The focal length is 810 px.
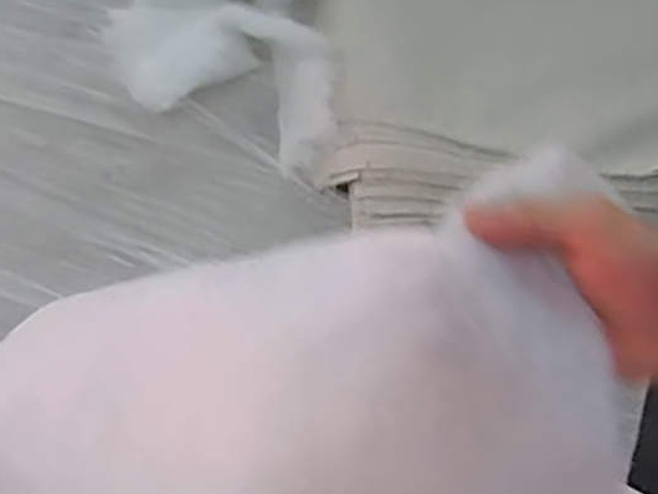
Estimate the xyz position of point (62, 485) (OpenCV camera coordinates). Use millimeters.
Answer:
(-144, 129, 464)

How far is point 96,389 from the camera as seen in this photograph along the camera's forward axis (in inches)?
18.41

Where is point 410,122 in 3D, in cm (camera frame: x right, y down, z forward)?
(8.0, -12.2, 77.3)

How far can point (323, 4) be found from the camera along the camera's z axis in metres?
0.889

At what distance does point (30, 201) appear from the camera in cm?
82.0

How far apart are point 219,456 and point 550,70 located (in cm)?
56.3

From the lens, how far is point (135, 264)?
2.610 ft

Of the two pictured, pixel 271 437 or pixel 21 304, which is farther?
pixel 21 304

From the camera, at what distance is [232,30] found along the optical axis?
83.7 cm

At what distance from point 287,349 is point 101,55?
0.575 m

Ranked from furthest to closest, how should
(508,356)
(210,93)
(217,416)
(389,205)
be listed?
1. (210,93)
2. (389,205)
3. (217,416)
4. (508,356)

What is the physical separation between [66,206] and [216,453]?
45.5 centimetres

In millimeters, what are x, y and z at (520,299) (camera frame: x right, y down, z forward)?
(94, 25, 390)

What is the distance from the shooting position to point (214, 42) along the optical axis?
822 millimetres

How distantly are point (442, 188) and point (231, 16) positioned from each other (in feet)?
0.948

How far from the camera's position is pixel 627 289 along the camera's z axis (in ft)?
1.277

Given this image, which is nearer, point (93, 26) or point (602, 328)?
point (602, 328)

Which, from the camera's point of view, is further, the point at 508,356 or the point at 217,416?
the point at 217,416

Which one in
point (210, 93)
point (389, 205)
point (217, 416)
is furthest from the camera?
point (210, 93)

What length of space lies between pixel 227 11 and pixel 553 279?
1.793 feet

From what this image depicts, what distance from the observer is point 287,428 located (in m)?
0.422

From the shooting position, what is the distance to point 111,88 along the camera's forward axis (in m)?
0.869

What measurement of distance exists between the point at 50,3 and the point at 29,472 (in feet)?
2.016
